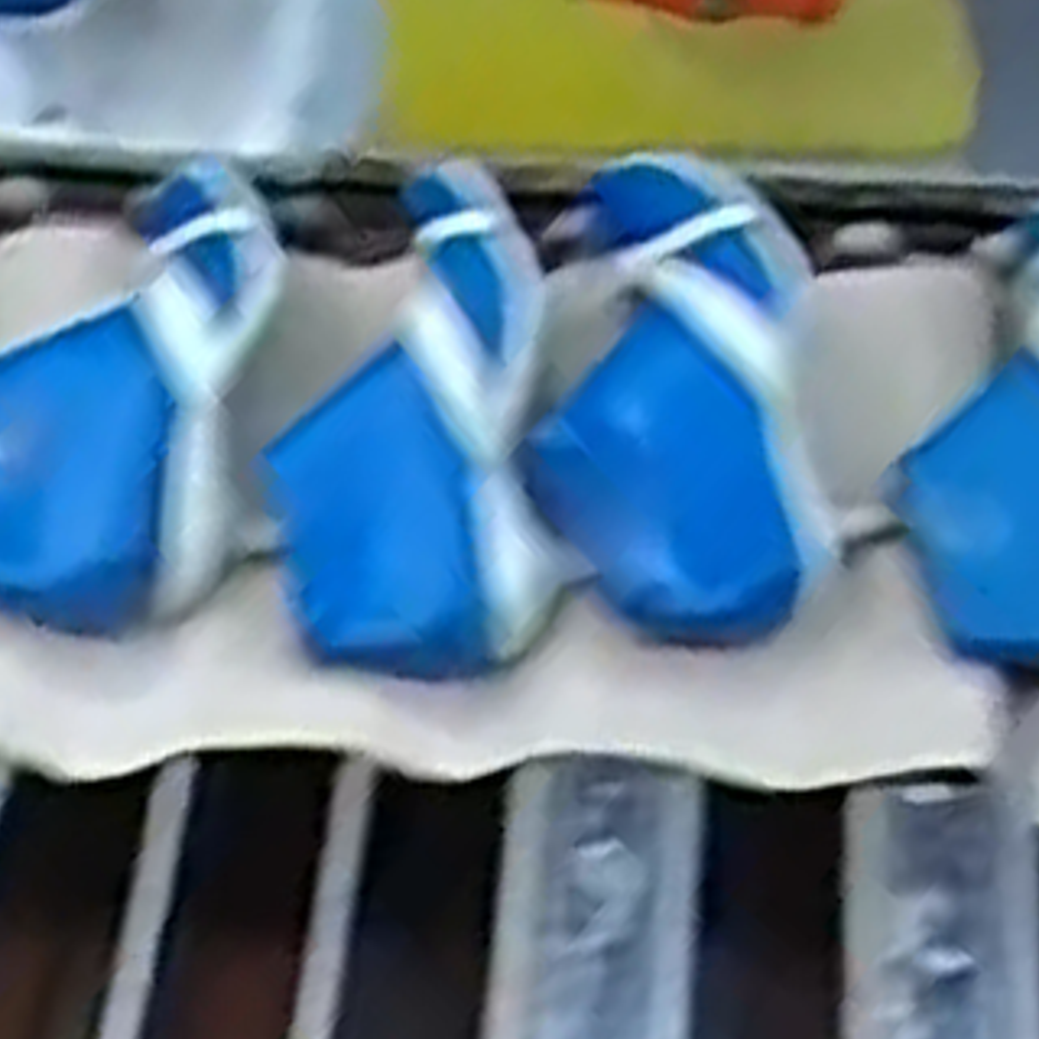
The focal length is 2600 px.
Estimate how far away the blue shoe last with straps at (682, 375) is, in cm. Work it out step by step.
Edges: (643, 154), (694, 646)
Physical span ≈ 20.0 cm
Span in pixels = sqrt((694 - 643)^2 + (646 - 154)^2) = 495 px
Distance = focal length * physical span / span in pixels = 2600 * 20.0 / 495 = 105.1 cm
